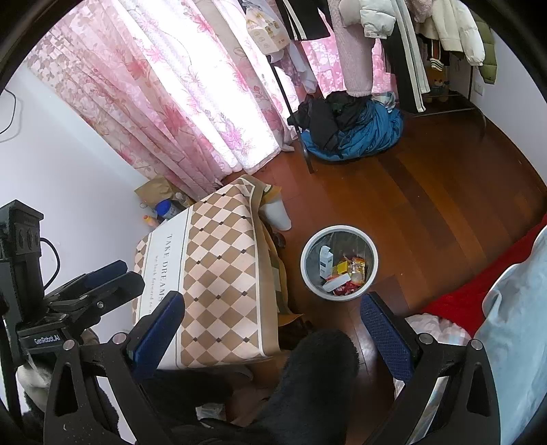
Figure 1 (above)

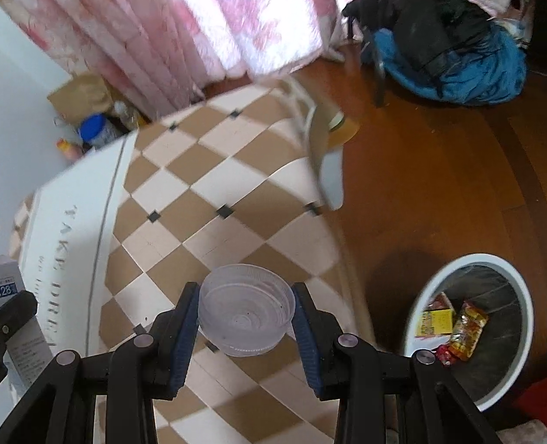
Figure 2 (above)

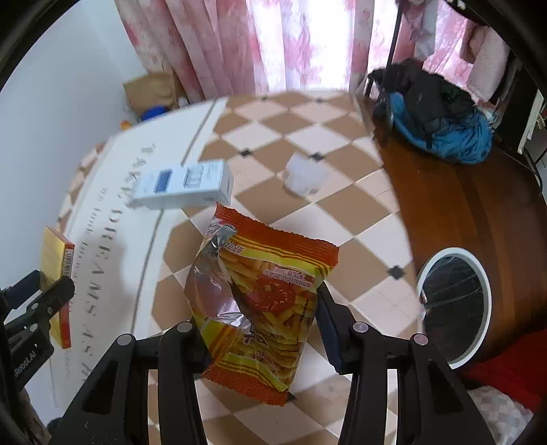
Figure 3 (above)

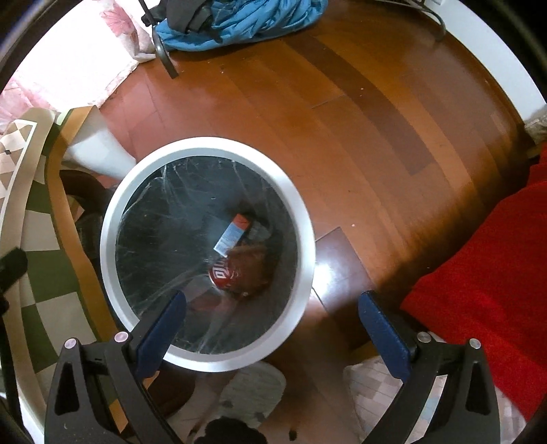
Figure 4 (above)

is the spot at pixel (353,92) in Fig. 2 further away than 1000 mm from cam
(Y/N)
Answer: N.
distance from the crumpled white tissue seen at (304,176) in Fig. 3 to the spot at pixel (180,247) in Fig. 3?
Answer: 147 mm or so.
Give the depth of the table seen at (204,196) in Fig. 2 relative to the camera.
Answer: Roughly 253 mm.
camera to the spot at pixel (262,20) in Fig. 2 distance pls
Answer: It's 638 mm away.
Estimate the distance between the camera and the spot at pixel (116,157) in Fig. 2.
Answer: Roughly 312 mm.
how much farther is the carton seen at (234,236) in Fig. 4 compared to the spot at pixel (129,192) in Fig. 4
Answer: Just about 194 mm.
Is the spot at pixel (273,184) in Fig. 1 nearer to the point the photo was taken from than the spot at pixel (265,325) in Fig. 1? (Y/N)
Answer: N.
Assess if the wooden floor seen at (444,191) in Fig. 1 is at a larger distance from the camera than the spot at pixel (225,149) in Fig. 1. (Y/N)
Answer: N.
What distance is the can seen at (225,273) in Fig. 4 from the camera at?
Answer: I'd say 380 mm.
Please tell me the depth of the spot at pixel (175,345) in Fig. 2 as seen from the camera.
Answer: Estimated at 74 mm.
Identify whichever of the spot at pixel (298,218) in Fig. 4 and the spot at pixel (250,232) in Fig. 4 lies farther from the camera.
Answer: It would be the spot at pixel (250,232) in Fig. 4.
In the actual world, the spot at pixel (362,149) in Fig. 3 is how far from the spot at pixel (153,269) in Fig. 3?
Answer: Straight line: 271 mm.
